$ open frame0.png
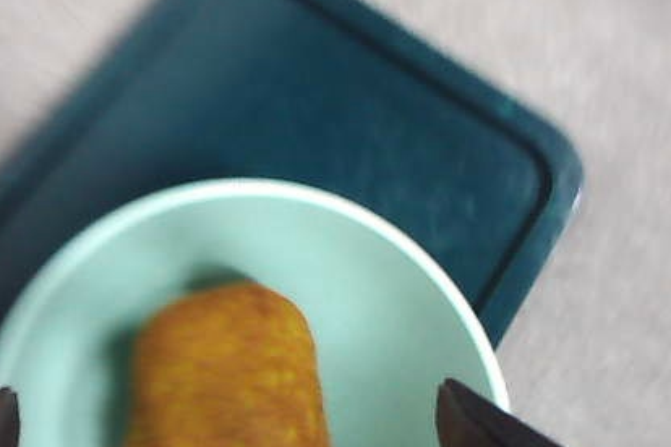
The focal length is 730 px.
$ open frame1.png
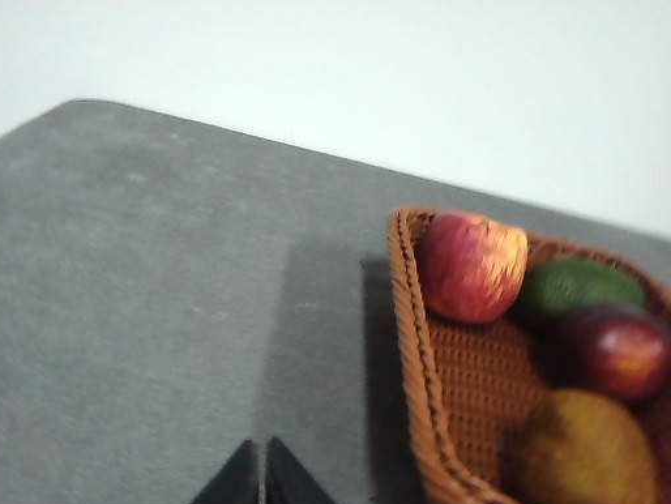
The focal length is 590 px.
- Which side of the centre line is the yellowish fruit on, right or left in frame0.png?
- Left.
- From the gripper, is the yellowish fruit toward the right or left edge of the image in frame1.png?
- Right.
